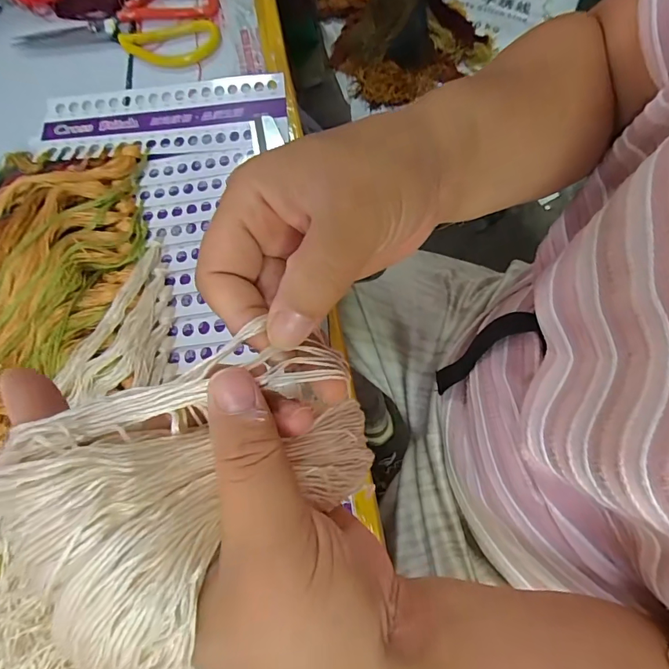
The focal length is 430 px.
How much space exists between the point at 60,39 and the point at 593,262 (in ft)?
1.862

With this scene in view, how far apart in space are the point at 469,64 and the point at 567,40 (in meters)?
1.054

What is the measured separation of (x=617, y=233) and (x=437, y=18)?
1.215m

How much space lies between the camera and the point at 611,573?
0.258 m

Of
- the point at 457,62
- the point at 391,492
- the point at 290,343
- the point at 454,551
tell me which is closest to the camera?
the point at 290,343

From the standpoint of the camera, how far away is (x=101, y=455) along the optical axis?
0.129 meters

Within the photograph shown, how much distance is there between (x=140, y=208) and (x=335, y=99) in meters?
0.916

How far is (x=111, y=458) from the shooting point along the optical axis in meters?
0.129

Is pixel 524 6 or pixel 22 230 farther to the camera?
pixel 524 6

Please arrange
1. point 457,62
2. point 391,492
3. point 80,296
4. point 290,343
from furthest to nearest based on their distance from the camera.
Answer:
1. point 457,62
2. point 391,492
3. point 80,296
4. point 290,343

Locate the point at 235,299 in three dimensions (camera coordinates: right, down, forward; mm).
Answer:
(-36, -13, 159)

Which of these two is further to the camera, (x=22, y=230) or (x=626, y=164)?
(x=22, y=230)

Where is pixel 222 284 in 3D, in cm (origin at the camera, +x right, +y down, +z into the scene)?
(-4.1, -1.8, 15.9)

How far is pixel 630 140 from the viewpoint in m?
0.255

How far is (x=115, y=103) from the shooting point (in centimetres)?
43.9

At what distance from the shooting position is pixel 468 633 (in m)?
0.166

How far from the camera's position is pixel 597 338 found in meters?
0.238

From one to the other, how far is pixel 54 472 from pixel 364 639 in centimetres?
10.1

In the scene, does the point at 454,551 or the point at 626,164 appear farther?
the point at 454,551

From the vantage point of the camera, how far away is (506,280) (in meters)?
0.473

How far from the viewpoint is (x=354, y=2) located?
3.843 ft

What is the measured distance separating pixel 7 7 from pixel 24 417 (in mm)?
575

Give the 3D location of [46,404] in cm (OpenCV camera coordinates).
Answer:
(-9.8, 2.4, 15.2)
